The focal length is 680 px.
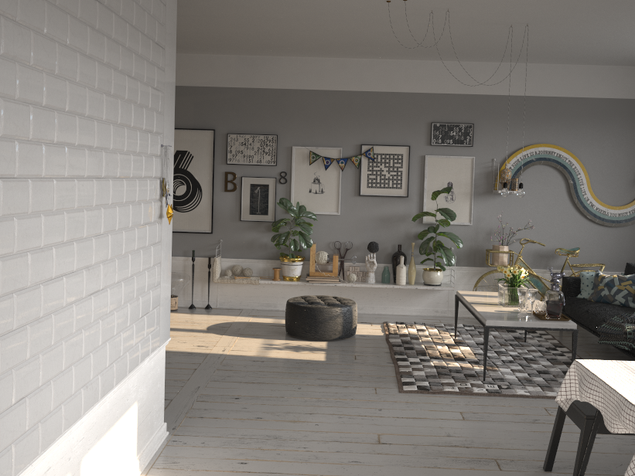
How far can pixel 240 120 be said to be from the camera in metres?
8.04

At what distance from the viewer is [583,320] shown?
22.0 ft

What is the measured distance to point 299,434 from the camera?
4.28 meters

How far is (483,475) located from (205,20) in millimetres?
4535

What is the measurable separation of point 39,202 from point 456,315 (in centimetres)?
518

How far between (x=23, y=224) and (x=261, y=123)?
5987 mm

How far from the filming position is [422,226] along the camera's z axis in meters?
8.06

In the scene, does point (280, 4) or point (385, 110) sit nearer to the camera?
point (280, 4)

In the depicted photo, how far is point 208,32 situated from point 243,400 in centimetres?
375

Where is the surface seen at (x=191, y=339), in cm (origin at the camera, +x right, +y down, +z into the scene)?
(-121, 97, 662)

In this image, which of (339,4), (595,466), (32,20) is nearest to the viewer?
(32,20)

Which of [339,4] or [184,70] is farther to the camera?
[184,70]

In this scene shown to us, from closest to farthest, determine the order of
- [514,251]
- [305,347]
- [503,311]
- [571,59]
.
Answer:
[503,311] < [305,347] < [571,59] < [514,251]

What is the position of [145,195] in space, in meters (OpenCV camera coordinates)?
(-0.88, -0.22, 3.51)

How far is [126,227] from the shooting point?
3242 millimetres

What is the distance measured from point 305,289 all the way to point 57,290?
227 inches

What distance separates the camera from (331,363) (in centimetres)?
591

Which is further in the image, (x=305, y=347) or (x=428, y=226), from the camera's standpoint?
(x=428, y=226)

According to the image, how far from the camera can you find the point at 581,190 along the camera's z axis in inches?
312

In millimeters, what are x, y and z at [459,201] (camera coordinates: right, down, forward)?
(1670, -432, 7996)

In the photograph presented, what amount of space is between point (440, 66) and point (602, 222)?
8.61 feet

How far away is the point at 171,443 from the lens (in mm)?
4080

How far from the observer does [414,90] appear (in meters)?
7.93
